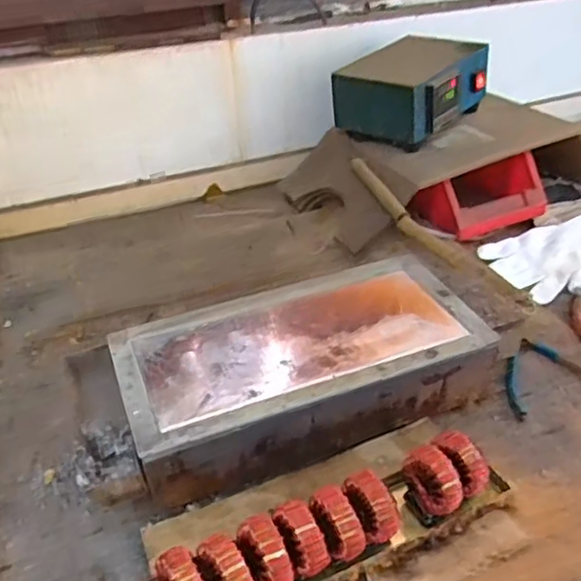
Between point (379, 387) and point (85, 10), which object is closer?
point (379, 387)

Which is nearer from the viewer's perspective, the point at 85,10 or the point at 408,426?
the point at 408,426

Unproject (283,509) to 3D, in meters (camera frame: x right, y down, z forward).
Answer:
(-0.005, 0.163, 0.462)

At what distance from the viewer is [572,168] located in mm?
987

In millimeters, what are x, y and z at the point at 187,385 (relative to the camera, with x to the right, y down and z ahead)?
(-88, 81, 535)

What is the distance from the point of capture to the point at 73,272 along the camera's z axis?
0.827 meters

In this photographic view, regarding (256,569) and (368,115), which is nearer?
(256,569)

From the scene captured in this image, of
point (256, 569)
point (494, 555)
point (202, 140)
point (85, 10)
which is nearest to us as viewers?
point (256, 569)

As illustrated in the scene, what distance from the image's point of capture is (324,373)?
54.2 cm

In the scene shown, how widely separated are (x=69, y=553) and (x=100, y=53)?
691mm

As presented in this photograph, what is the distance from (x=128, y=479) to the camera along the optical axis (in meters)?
0.480

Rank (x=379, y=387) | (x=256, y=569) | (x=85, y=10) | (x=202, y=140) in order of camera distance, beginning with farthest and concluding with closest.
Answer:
(x=202, y=140) → (x=85, y=10) → (x=379, y=387) → (x=256, y=569)

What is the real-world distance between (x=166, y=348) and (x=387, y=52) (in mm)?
619

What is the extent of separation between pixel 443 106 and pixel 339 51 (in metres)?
0.228

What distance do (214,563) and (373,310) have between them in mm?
287

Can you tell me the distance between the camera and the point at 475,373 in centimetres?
58.8

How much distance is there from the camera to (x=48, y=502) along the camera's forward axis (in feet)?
1.771

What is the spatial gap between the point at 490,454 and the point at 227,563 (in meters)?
0.273

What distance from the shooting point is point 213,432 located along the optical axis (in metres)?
0.495

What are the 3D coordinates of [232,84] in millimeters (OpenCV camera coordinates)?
(-92, -323, 985)

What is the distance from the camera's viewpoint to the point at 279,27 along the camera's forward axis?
100.9 cm

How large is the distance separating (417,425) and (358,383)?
0.304ft

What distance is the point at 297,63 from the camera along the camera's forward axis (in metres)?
1.010
